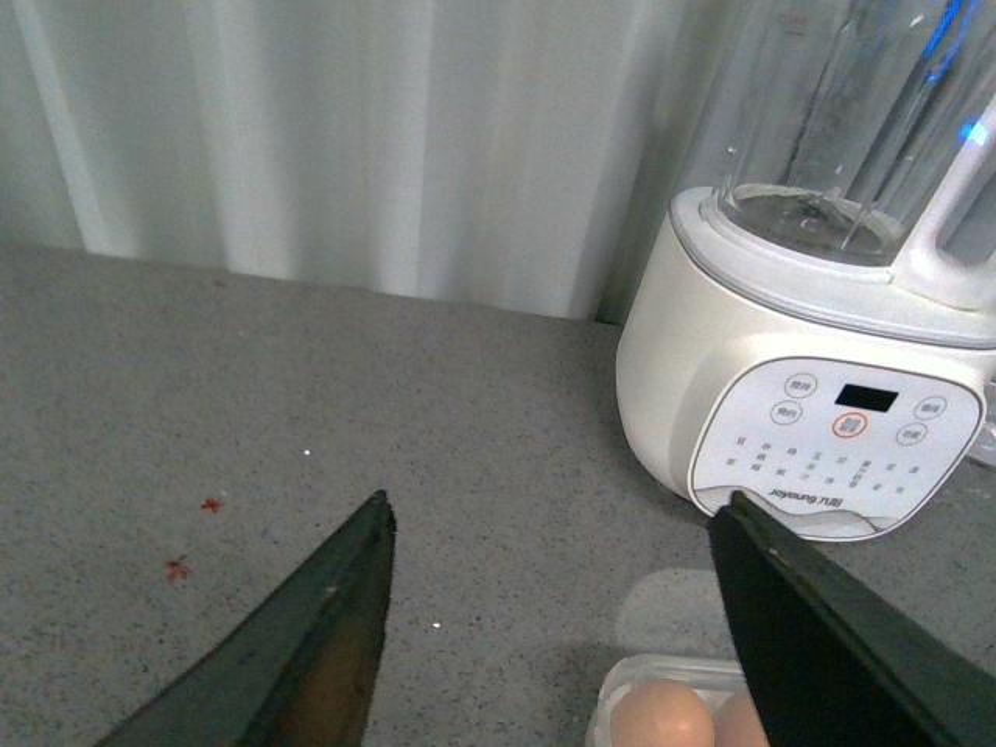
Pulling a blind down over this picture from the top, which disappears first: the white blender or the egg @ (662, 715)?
The white blender

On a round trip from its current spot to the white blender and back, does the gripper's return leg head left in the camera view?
Yes

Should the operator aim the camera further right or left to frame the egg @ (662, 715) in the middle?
Right

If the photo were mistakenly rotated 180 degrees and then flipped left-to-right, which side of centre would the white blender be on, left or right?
Right

